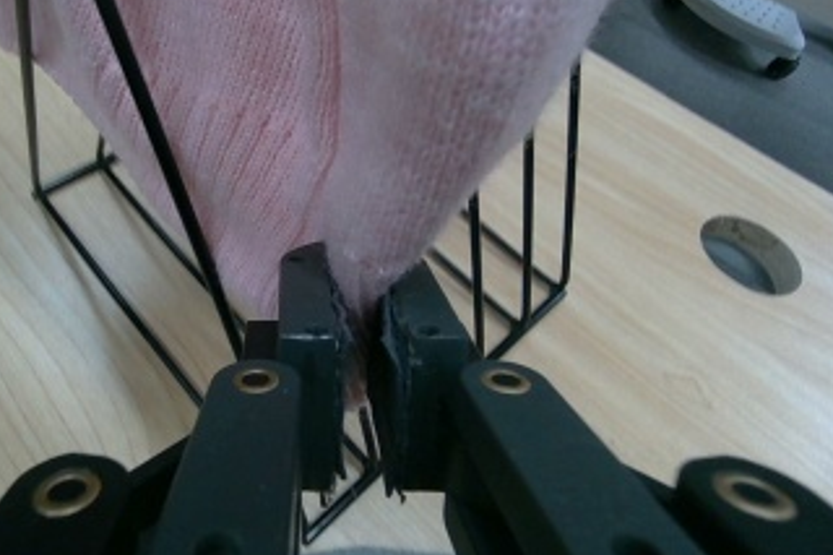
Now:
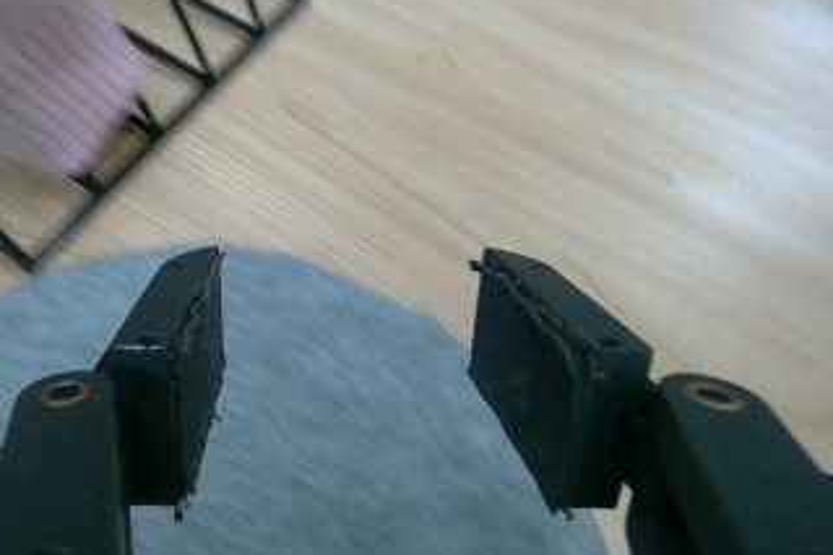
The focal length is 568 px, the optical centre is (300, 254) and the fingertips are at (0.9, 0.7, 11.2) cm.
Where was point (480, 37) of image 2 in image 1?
[727, 368]
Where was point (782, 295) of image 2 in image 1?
out of view
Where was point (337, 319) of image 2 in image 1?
out of view
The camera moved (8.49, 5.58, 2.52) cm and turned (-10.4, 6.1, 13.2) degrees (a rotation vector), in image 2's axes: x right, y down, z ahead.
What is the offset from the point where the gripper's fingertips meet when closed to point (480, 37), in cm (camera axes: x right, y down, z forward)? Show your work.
In image 1: (727, 368)
Lens distortion: small
With the camera's turn undone = (727, 368) rotated by (10.4, -6.1, -13.2) degrees = (640, 174)
Shift in x = 640 - 480 = 160 px
Pixels from centre = 640 - 300 = 340 px
Depth = (focal length × move right - pixels from centre × move ahead) / shift = (568 × 8.49 - 340 × 2.52) / 160 = (4822.32 - 856.8) / 160 = 3965.52 / 160 = 24.8 cm
Right of the camera = (x - centre x) × depth / focal length = (480 - 300) × 24.8 / 568 = 7.9 cm
Down from the camera = (y - centre y) × depth / focal length = (37 - 254) × 24.8 / 568 = -9.5 cm
Offset = (right, down, depth) - fingertips = (7.9, -9.5, 24.8) - (0.9, 0.7, 11.2) = (7.0, -10.2, 13.6) cm
Between the fingers? no
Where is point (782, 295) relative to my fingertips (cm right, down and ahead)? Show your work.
In image 1: out of view, so can't triangulate
Estimated depth ≈ 20.0 cm
Right of the camera ≈ 17.2 cm
Down from the camera ≈ 1.5 cm
Offset = (right, down, depth) - fingertips = (17.2, 1.5, 20.0) - (0.9, 0.7, 11.2) = (16.3, 0.8, 8.8) cm
Between the fingers? no
